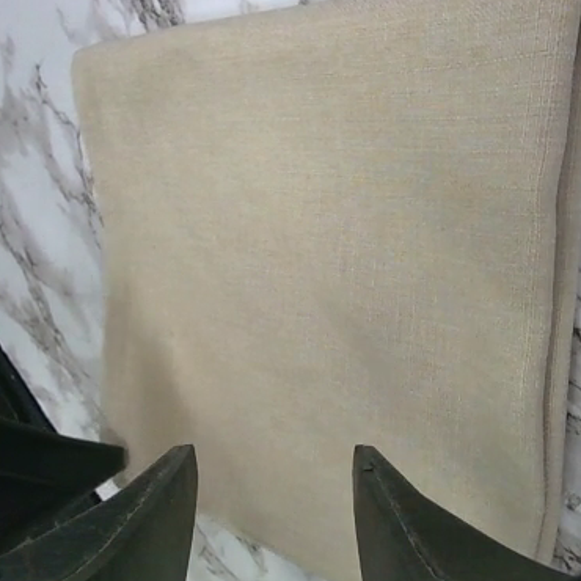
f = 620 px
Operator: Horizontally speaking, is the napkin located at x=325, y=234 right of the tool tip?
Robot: Yes
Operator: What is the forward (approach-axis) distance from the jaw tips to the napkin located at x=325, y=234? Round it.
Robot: Looks like 13 centimeters.
